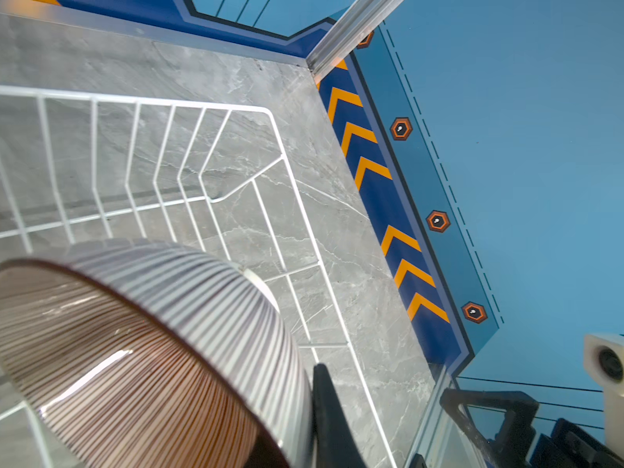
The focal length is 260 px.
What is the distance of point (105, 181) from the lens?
0.256 meters

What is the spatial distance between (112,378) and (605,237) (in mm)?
624

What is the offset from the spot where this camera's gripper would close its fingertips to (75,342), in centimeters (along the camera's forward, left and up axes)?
(0.2, 8.6, 1.1)

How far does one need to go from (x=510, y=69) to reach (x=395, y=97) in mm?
187

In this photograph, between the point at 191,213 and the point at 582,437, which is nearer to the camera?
the point at 582,437

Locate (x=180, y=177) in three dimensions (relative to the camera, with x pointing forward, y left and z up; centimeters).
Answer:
(31.0, 15.9, 6.4)

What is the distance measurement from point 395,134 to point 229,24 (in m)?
0.364

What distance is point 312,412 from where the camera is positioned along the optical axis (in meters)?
0.079

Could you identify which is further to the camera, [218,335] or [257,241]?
[257,241]

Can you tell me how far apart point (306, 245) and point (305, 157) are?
15.7cm

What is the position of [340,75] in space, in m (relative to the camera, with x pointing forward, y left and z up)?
(0.596, -0.064, 0.340)

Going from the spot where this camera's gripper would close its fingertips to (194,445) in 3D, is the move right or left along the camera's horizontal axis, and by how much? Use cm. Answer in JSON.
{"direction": "left", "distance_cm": 4.6}

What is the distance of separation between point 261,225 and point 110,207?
0.176 meters

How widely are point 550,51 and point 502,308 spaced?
416mm

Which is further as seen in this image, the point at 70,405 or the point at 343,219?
the point at 343,219

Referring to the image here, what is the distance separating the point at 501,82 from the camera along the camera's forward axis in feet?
1.439

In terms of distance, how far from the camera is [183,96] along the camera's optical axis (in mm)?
338

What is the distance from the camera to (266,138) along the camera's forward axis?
0.423 m

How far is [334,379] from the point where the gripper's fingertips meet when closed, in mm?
346

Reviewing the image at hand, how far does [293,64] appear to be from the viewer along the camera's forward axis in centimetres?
53.0

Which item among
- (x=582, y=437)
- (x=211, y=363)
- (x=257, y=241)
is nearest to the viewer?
(x=211, y=363)

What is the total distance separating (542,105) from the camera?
0.418m

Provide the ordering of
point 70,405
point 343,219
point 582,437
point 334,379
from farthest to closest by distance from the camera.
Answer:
point 343,219 → point 334,379 → point 582,437 → point 70,405

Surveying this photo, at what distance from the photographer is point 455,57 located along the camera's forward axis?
18.27 inches

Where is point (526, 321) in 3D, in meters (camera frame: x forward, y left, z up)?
(0.518, -0.410, -0.156)

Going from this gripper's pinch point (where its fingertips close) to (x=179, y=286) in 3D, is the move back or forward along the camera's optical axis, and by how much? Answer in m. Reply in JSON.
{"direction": "back", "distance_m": 0.031}

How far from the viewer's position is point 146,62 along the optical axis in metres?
0.314
